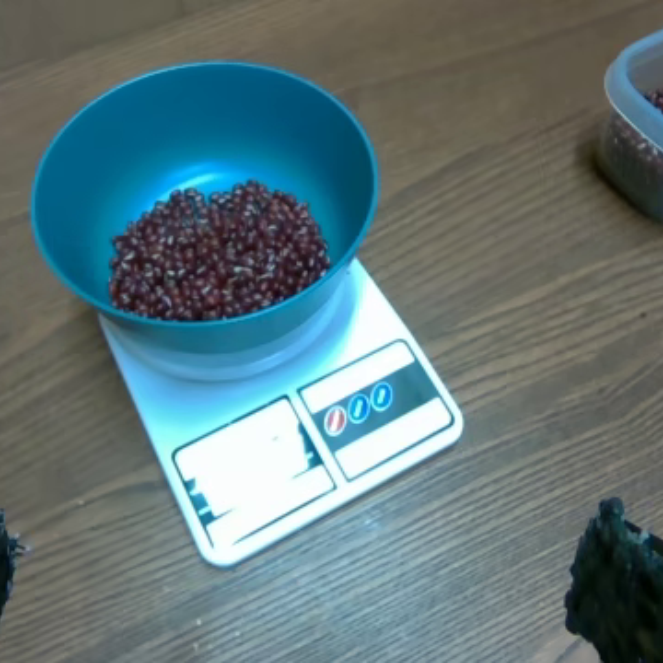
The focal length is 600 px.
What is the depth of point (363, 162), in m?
0.30
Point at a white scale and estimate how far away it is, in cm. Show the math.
Position in the image: (290, 422)
Edge pixels: (154, 447), (409, 332)
Apparent size = √((409 - 154)² + (447 - 332)²) = 280 px
Actual size ≈ 15.2 cm
Depth = focal length × actual size / apparent size = 600 × 15.2 / 280 = 32.6 cm
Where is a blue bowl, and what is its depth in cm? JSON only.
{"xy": [209, 126], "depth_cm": 35.3}
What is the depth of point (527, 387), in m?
0.34
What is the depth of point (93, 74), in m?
0.49
